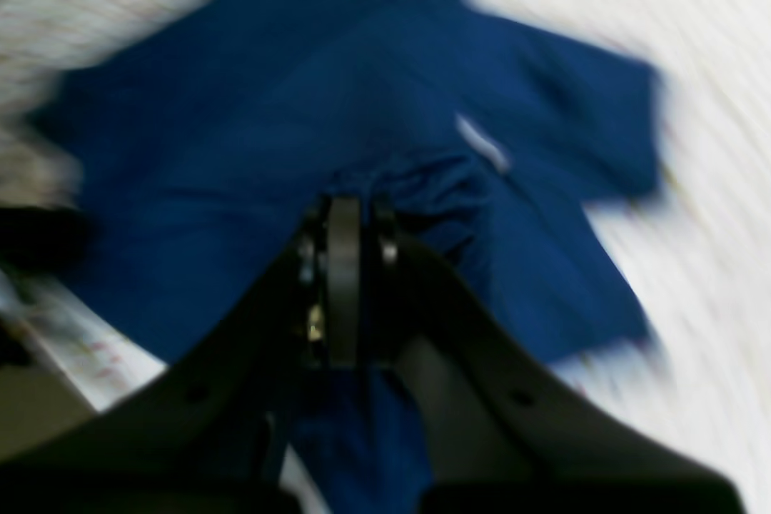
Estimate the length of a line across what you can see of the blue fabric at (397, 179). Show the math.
Physical size ≈ 47.5 cm
Opposite edges: (84, 181), (657, 179)
Size in pixels = sqrt((657 - 84)^2 + (181 - 179)^2) = 573 px
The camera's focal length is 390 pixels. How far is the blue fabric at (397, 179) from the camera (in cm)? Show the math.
Distance = focal length * physical size / size in pixels = 390 * 47.5 / 573 = 32.3 cm
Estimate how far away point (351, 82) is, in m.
0.345
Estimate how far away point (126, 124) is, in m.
0.360
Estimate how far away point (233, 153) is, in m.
0.338
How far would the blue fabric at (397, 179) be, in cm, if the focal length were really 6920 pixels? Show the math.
Distance = focal length * physical size / size in pixels = 6920 * 47.5 / 573 = 573.6 cm
